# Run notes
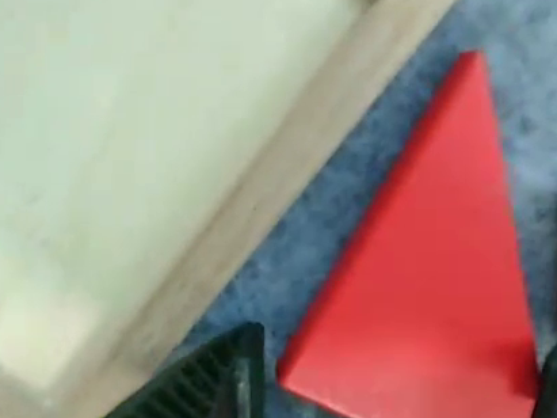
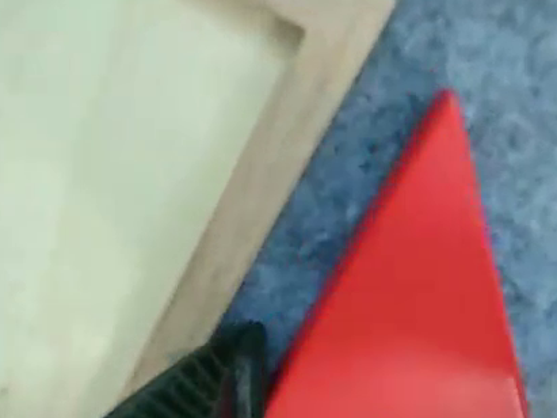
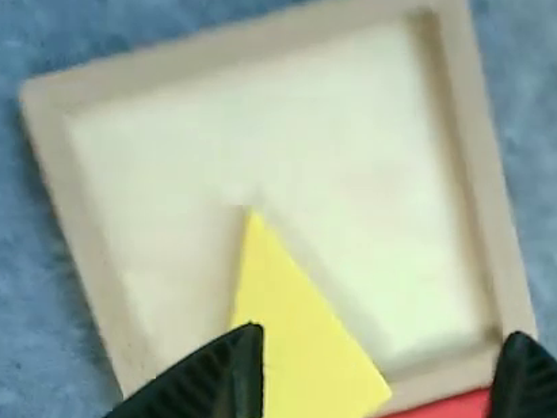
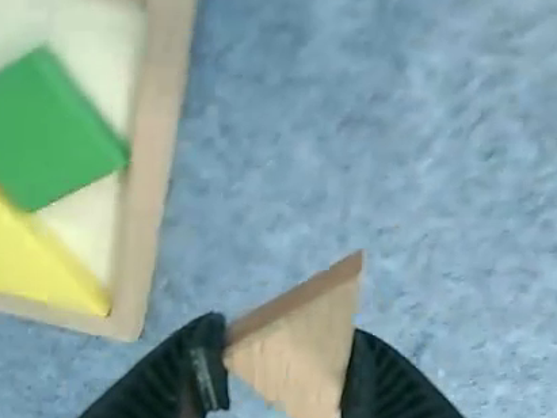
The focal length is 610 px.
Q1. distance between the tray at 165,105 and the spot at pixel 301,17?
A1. 4.0 centimeters

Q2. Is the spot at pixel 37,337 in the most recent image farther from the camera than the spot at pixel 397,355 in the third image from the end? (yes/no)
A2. yes

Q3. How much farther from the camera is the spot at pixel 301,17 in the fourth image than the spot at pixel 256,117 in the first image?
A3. 3.8 centimeters

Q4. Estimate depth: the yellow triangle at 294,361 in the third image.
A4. 17.5 centimeters

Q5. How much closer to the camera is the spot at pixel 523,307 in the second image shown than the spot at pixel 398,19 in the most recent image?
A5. 3.8 centimeters

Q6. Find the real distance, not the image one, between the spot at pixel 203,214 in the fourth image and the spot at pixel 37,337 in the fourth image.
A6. 8.0 centimeters

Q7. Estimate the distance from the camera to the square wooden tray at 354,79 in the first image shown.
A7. 11.0 centimeters

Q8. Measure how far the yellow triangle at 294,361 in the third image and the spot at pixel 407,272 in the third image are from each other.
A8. 4.2 centimeters

